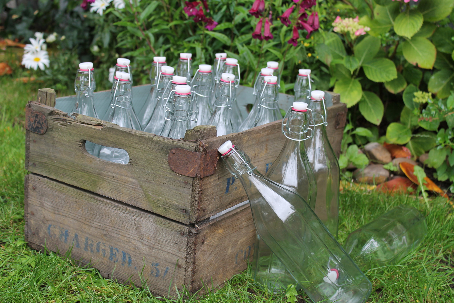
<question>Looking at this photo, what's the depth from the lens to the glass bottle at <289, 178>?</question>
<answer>100.8 centimeters</answer>
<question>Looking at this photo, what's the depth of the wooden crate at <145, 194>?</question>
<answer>95.5 centimeters</answer>
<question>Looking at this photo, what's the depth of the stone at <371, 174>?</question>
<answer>155.9 centimeters</answer>
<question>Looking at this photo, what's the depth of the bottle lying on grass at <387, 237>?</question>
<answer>113.5 centimeters</answer>
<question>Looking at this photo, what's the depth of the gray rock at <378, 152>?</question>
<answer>160.3 centimeters</answer>
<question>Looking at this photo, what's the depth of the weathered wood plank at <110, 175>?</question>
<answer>97.9 centimeters</answer>
